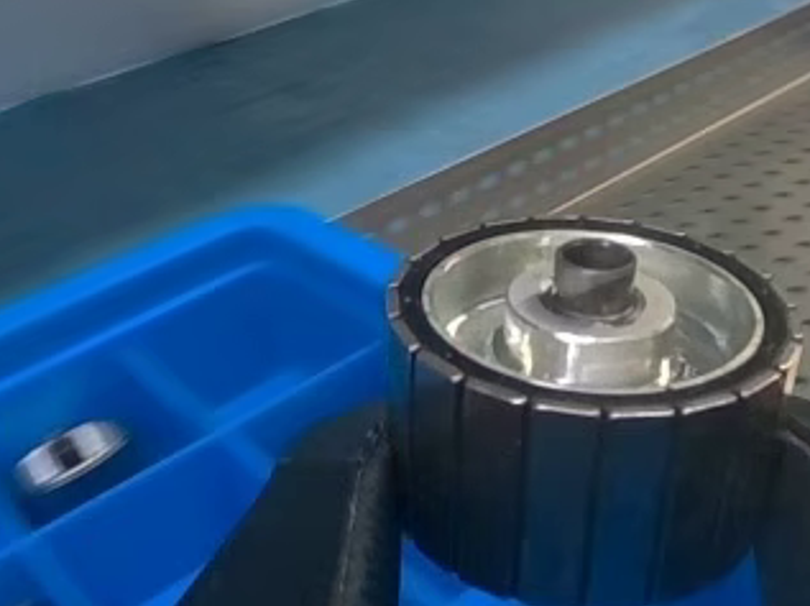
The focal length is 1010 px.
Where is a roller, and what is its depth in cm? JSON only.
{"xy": [588, 397], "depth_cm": 7.6}
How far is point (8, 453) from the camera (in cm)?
26.0
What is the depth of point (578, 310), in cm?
8.7
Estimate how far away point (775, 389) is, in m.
0.080
